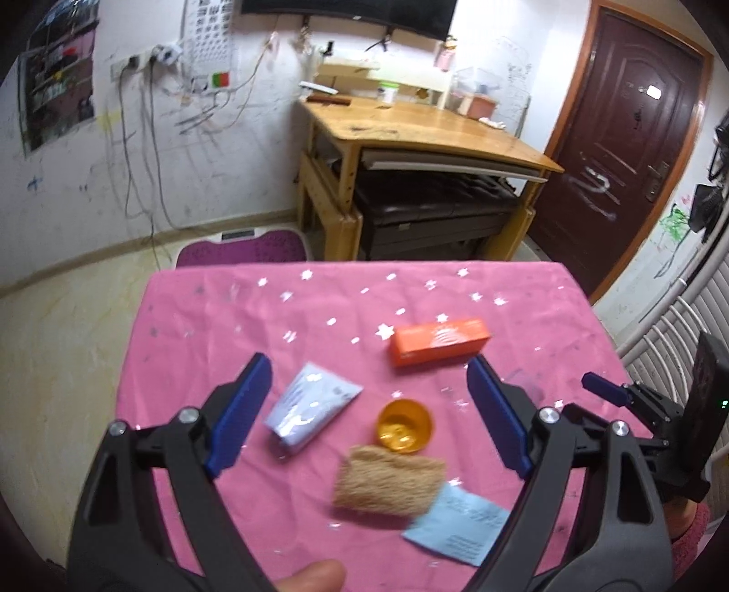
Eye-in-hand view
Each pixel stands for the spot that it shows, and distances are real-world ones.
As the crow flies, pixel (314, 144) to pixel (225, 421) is 130.8 centimeters.
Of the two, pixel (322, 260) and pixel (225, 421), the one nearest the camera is pixel (225, 421).
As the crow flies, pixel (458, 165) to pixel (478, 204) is 31.4 centimeters.
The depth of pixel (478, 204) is 110.9 centimeters.
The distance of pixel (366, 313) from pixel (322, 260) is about 101.7 centimeters.
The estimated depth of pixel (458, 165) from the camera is 85.2 centimeters.
